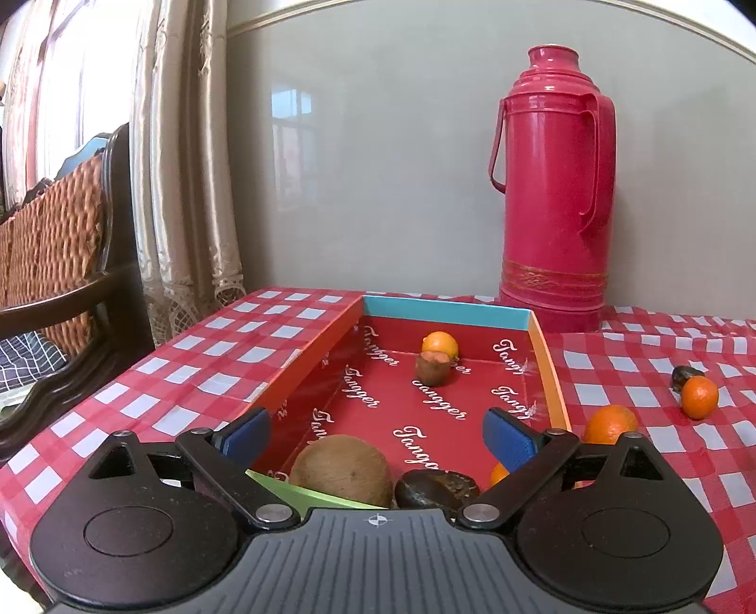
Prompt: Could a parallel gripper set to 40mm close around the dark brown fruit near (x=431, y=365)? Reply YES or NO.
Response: YES

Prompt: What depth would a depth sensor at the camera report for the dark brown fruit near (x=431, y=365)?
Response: around 287mm

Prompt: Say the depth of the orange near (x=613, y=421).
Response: around 188mm

